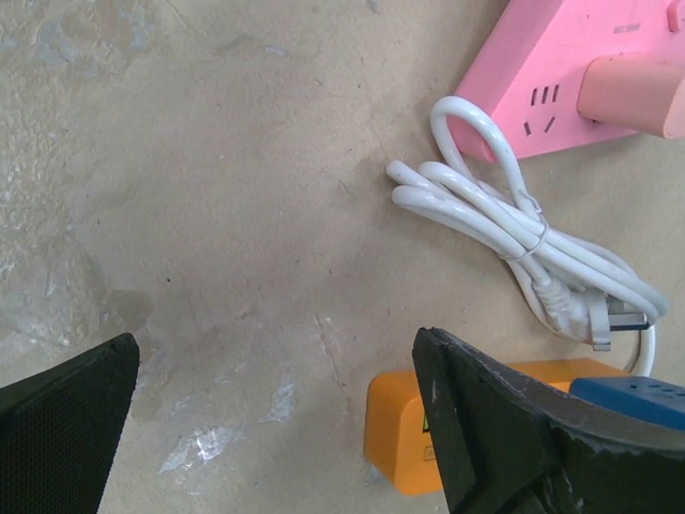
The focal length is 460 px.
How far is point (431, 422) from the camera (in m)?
0.14
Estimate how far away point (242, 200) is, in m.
0.20
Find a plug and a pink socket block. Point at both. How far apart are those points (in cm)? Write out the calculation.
Plug: pixel (668, 96), depth: about 17.7 cm
Pink socket block: pixel (554, 34), depth: about 19.3 cm
Gap across the image: about 4.8 cm
Depth gap = 19.3 - 17.7 = 1.6 cm
Straight-line distance = sqrt(gap across the image^2 + depth gap^2) = sqrt(4.8^2 + 1.6^2) = 5.1 cm
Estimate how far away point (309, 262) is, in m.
0.22
